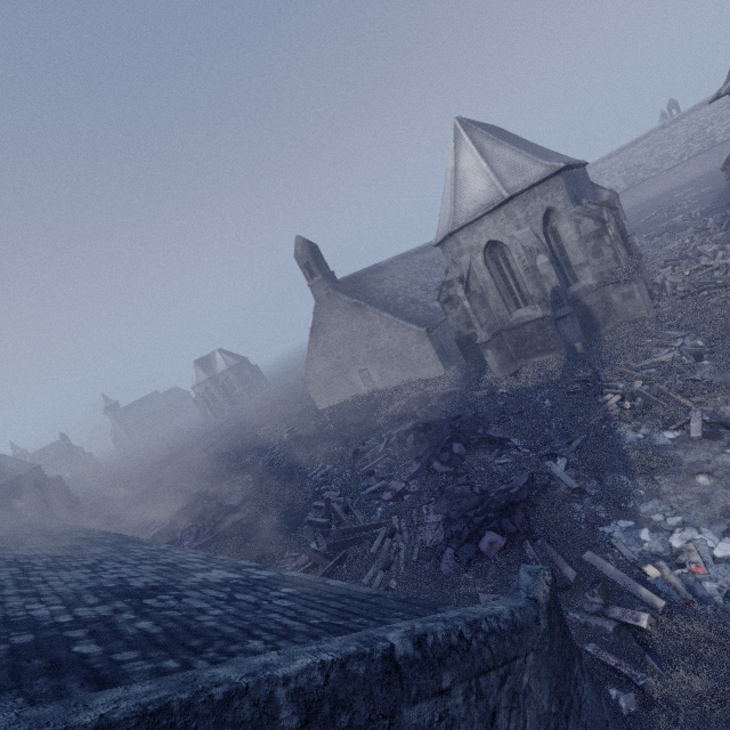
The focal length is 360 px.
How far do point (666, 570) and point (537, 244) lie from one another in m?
12.3

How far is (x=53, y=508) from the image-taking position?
3866cm

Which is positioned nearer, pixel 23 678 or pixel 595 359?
pixel 23 678

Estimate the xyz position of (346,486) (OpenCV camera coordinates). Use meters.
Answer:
(-0.76, 4.92, 14.77)

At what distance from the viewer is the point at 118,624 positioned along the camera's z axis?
131 inches

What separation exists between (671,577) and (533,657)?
16.2 feet

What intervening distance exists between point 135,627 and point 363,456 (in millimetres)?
15002

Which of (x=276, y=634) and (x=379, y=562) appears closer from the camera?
(x=276, y=634)

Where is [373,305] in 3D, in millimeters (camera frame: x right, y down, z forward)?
(617, -4322, 26344)

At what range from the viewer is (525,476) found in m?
10.0

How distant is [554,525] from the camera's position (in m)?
8.11

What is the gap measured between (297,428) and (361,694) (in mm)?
28695

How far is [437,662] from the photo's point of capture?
8.14 ft

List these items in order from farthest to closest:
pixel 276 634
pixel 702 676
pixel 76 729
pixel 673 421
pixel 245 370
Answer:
pixel 245 370, pixel 673 421, pixel 702 676, pixel 276 634, pixel 76 729

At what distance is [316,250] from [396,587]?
23552 millimetres

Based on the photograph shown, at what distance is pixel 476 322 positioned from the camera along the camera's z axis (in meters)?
17.4

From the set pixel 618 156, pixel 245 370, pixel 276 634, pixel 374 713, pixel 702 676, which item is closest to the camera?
pixel 374 713

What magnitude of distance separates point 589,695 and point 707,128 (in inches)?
2940

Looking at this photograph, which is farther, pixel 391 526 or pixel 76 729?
pixel 391 526

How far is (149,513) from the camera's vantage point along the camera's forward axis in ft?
93.4

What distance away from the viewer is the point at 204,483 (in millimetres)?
28922

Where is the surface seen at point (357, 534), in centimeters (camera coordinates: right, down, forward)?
(-24, 546, 1177)

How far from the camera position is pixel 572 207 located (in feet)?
52.2
